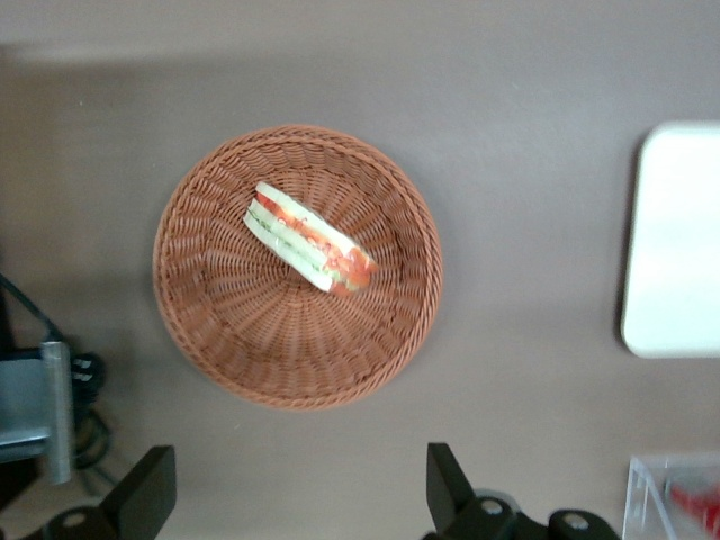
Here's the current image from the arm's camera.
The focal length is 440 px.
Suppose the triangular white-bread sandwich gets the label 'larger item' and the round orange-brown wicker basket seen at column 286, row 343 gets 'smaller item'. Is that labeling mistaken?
yes
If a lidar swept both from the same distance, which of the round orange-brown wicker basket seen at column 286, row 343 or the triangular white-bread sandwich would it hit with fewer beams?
the triangular white-bread sandwich
